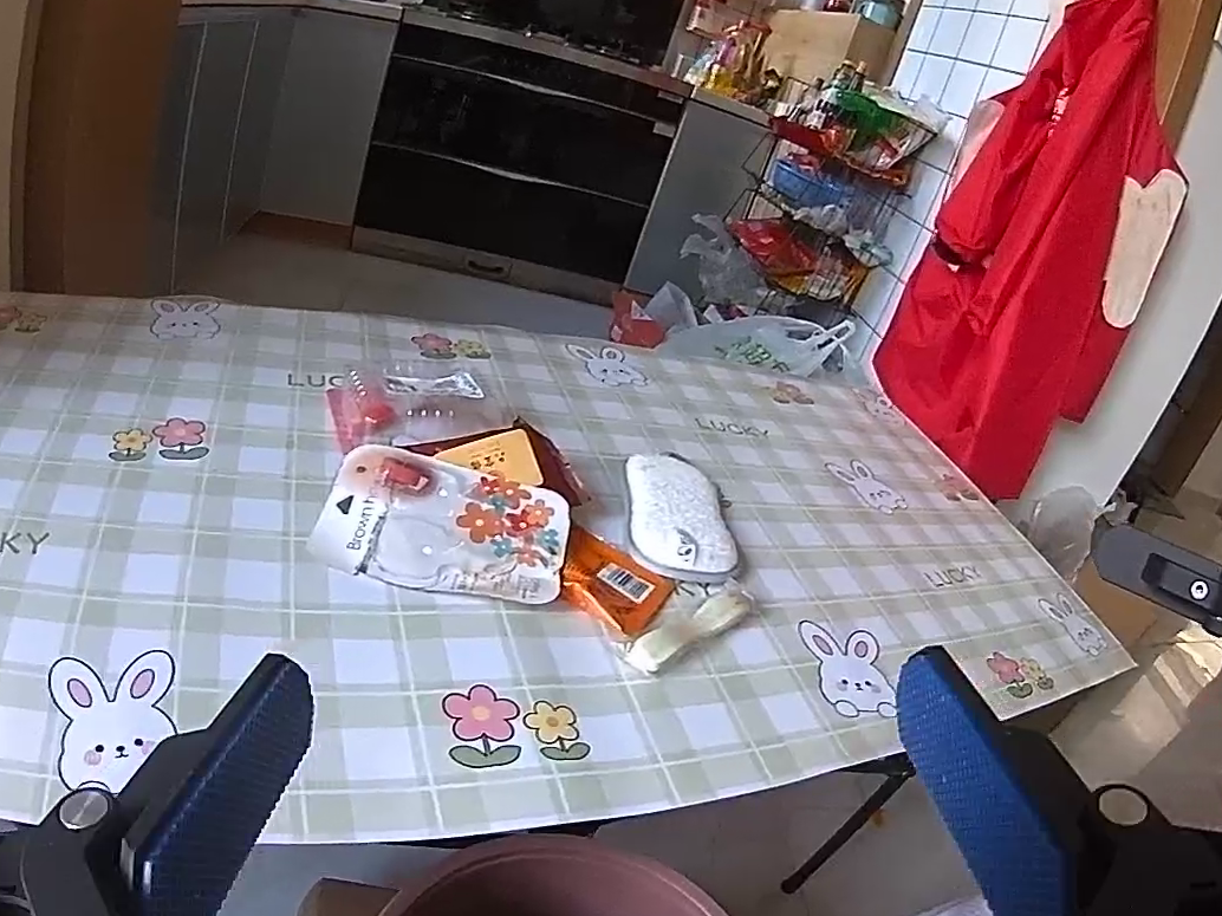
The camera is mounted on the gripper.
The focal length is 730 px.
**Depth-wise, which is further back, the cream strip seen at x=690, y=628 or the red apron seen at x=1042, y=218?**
That would be the red apron.

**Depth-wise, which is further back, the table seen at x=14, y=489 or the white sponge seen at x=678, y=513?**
That would be the white sponge.

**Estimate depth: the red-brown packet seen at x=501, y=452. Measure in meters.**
Around 0.530 meters.

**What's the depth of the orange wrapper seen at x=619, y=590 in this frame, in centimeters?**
The camera is 50.0 centimeters from the orange wrapper seen at x=619, y=590.

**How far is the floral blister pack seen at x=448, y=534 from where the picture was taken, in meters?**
0.475 meters from the camera.

